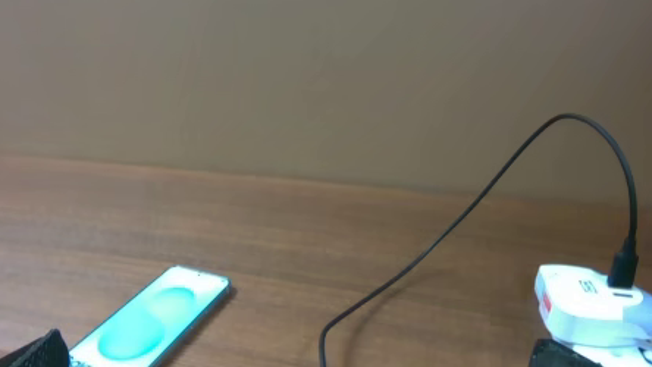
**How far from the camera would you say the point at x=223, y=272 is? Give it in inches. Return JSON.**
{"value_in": 17.7}

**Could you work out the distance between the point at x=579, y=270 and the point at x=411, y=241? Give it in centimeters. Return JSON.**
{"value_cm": 17.4}

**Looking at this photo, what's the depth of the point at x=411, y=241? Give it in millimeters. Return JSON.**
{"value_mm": 509}

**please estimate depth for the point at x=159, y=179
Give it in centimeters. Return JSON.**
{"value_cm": 65.4}

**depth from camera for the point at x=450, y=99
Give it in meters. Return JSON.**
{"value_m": 0.580}

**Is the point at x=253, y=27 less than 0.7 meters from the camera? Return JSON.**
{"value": true}

